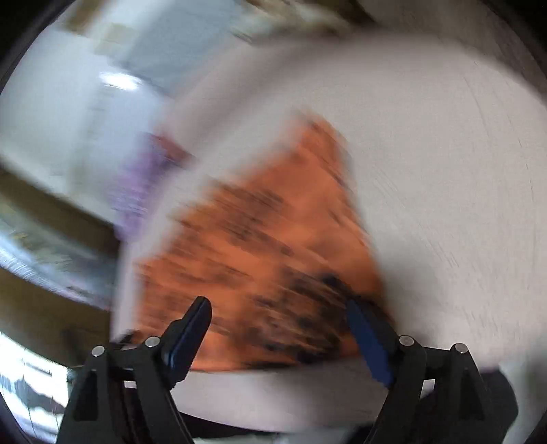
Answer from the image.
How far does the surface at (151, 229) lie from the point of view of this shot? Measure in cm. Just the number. 61.8
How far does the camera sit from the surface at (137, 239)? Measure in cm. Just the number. 73.2
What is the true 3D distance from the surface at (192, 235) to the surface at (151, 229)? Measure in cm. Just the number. 41.9
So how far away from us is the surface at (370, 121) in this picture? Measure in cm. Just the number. 20.0
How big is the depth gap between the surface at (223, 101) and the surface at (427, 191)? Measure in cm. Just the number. 38.3
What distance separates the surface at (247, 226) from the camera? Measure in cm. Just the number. 22.8
